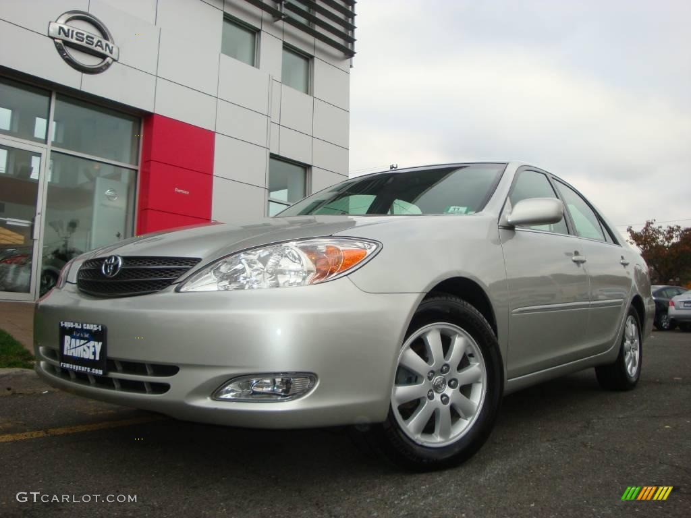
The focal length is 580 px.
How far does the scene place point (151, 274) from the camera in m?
2.18

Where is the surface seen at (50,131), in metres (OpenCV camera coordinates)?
(-4.59, -1.98, 9.06)

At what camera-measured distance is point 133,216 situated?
10109 millimetres

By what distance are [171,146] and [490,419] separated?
9098 millimetres

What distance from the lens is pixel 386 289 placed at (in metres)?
2.09

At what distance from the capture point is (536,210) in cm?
280

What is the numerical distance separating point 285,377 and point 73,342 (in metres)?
0.93

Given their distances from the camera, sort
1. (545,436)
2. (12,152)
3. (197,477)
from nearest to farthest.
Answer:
(197,477)
(545,436)
(12,152)

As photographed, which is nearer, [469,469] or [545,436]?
[469,469]

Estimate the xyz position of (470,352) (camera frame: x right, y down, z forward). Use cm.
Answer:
(52, 39, 242)

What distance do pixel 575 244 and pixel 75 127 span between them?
8.49 m

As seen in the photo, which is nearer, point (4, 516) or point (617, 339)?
point (4, 516)

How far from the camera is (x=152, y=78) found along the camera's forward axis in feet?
33.1

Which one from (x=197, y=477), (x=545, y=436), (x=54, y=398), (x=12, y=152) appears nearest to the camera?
(x=197, y=477)

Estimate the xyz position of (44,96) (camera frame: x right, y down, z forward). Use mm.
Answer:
(-4640, -2515, 8992)

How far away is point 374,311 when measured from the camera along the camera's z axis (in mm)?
2023

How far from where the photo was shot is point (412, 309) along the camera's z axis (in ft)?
7.00

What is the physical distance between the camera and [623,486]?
6.94ft

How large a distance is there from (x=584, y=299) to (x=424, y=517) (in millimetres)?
2021

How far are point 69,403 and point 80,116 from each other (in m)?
7.23

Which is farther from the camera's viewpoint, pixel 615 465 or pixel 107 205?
pixel 107 205

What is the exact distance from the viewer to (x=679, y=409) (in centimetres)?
354

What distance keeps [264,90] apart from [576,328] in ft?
32.9
